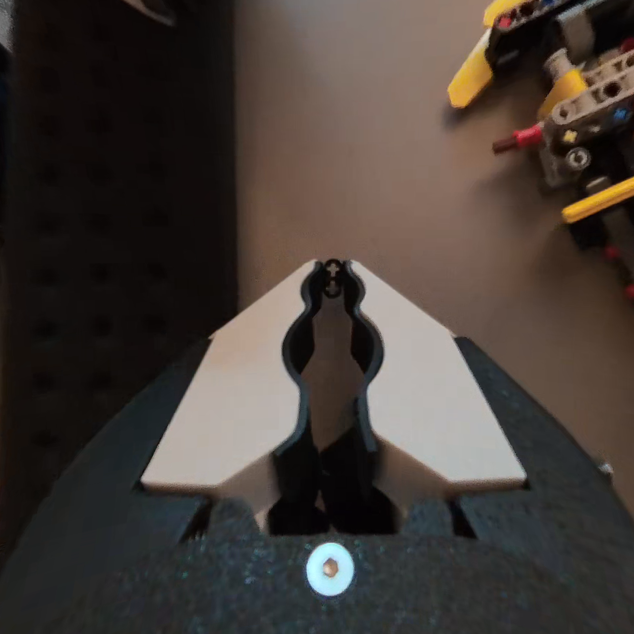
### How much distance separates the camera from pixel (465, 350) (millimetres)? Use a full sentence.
From the lens, pixel (465, 350) is about 90 millimetres away.

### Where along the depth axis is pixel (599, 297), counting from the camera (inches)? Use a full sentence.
The range from the camera to pixel (599, 297) is 5.4 inches.

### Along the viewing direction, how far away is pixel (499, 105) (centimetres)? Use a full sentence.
In this image, the depth of pixel (499, 105) is roughly 14.9 centimetres.

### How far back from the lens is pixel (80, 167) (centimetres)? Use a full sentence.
The distance from the camera to pixel (80, 167) is 16.3 centimetres.

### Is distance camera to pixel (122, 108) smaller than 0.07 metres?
No

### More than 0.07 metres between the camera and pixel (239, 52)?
Yes

